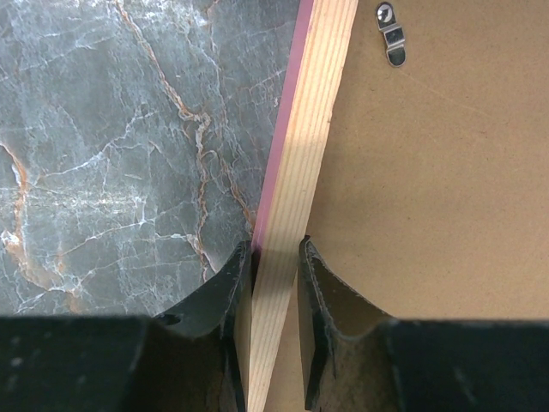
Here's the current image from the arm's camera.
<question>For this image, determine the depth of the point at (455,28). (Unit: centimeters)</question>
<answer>14 cm</answer>
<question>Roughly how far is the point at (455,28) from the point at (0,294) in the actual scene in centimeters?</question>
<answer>20 cm</answer>
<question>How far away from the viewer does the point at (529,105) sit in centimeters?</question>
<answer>16 cm</answer>
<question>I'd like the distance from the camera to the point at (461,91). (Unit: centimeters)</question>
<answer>15 cm</answer>
